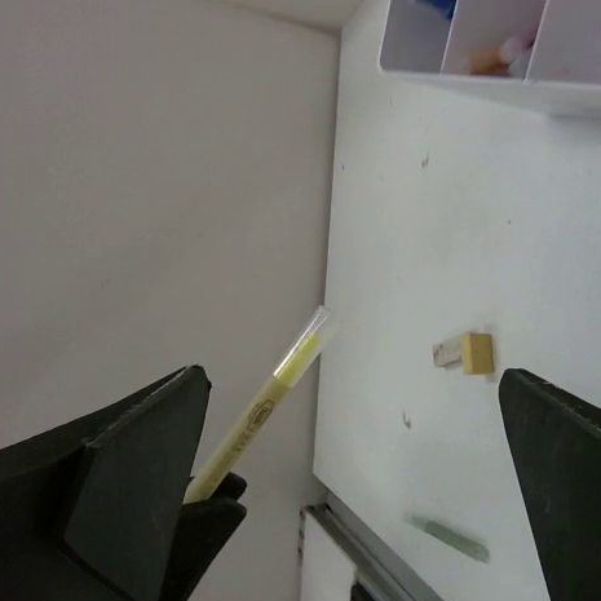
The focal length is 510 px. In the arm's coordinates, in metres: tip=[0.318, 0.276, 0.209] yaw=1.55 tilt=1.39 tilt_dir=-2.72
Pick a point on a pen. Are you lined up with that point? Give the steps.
Pen: at (265, 401)
Going straight down, the gripper lands: right of the picture
Offset right in the picture ≈ -0.094 m
Offset up in the picture ≈ -0.001 m
Picture right, in the arm's axes = (cos(yaw), sin(yaw)) = (cos(1.55), sin(1.55)) = (0.021, 1.000)
Picture up, in the arm's axes = (-sin(yaw), cos(yaw)) = (-1.000, 0.021)
Move = offset right × picture right + offset up × picture up = -0.094 × (0.021, 1.000) + (-0.001) × (-1.000, 0.021) = (-0.001, -0.094) m
New position = tip + move = (0.318, 0.276) + (-0.001, -0.094) = (0.317, 0.182) m
Length of the move = √((-0.001)² + (-0.094)²) = 0.094 m
Lined up (within 0.02 m)? 0.094 ≥ 0.02, so no
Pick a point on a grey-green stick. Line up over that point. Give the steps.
Grey-green stick: at (453, 540)
Going straight down, the gripper lands: right of the picture
Offset right in the picture ≈ -0.258 m
Offset up in the picture ≈ -0.105 m
Picture right, in the arm's axes = (cos(yaw), sin(yaw)) = (cos(1.55), sin(1.55)) = (0.021, 1.000)
Picture up, in the arm's axes = (-sin(yaw), cos(yaw)) = (-1.000, 0.021)
Move = offset right × picture right + offset up × picture up = -0.258 × (0.021, 1.000) + (-0.105) × (-1.000, 0.021) = (0.100, -0.260) m
New position = tip + move = (0.318, 0.276) + (0.100, -0.260) = (0.418, 0.016) m
Length of the move = √(0.100² + (-0.260)²) = 0.279 m
Lined up already (within 0.02 m)? 0.279 ≥ 0.02, so no
